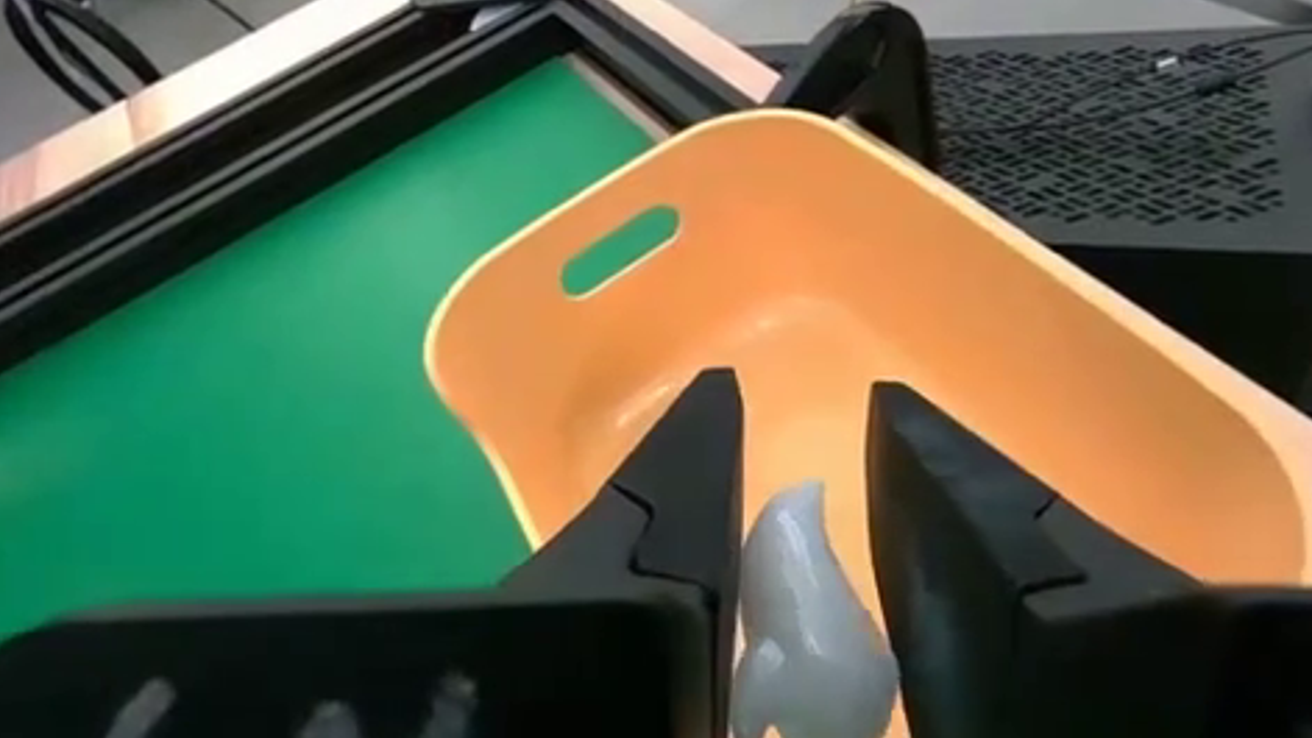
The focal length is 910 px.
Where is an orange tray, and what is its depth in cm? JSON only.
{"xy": [834, 279], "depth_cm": 23.5}
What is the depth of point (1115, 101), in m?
0.674
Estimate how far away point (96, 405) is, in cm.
29.2
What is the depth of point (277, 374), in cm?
28.2
